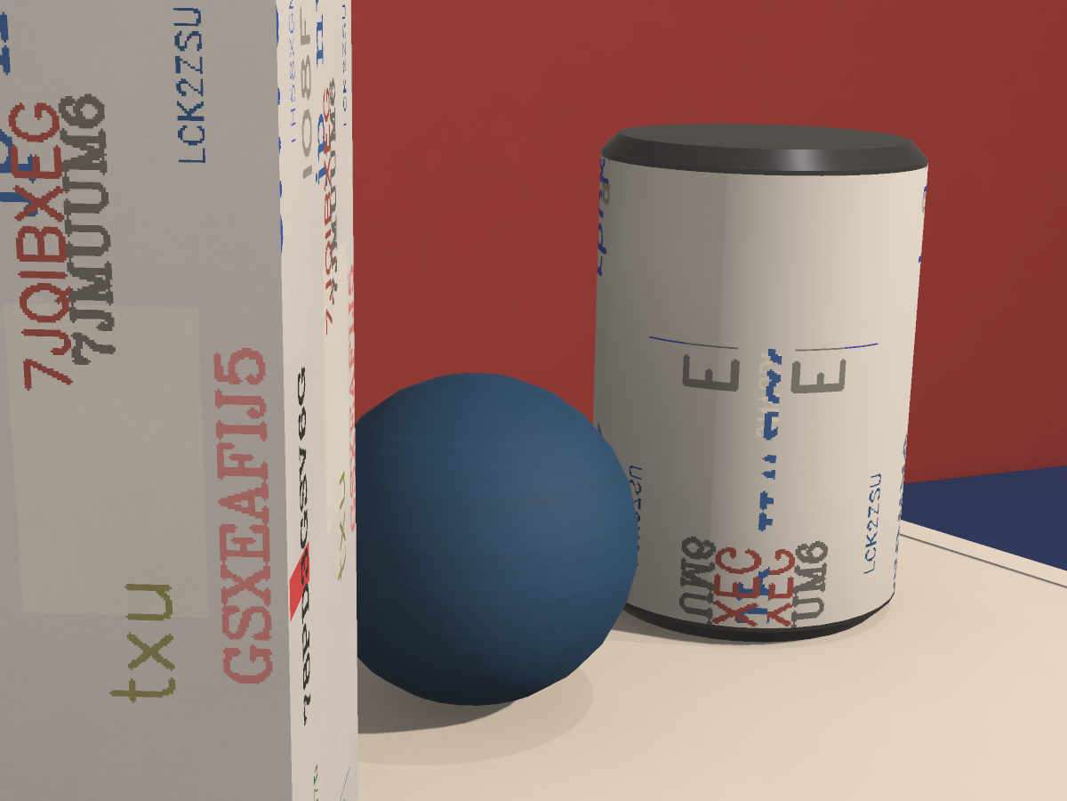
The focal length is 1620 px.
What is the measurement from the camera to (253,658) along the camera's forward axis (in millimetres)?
213

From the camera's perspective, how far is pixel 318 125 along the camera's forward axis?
0.227m

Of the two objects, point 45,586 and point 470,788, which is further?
point 470,788

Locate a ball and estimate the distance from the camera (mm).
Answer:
(486, 538), 296 mm

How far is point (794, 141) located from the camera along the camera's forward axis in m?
0.355

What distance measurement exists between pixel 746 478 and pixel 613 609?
5.3 cm

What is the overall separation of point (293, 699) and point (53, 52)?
89 millimetres

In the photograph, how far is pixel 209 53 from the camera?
0.637 feet

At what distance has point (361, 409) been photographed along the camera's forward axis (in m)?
2.904

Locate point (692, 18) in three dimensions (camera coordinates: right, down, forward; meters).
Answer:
(0.290, -0.699, 2.967)

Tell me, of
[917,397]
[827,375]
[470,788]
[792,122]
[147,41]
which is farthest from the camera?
[917,397]

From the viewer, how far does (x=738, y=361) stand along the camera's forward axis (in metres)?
0.346

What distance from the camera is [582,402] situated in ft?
10.067

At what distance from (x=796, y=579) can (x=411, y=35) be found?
2.523 m

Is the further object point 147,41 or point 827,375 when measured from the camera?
point 827,375

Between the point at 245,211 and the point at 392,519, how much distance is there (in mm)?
111

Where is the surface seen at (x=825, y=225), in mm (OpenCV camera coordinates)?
(61, -37, 339)

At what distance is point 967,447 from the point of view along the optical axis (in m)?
3.440
